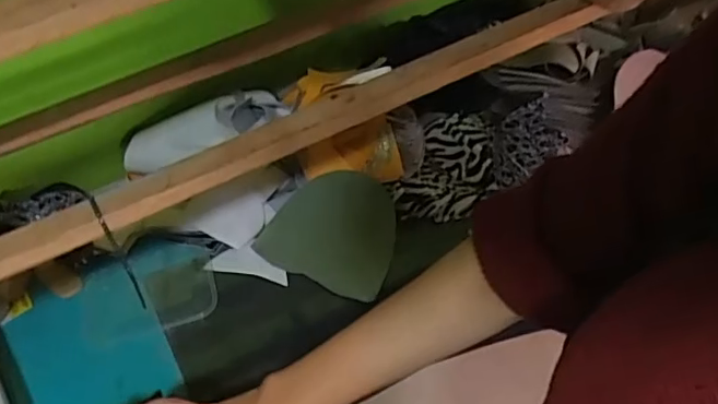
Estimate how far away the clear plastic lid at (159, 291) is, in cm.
78.3
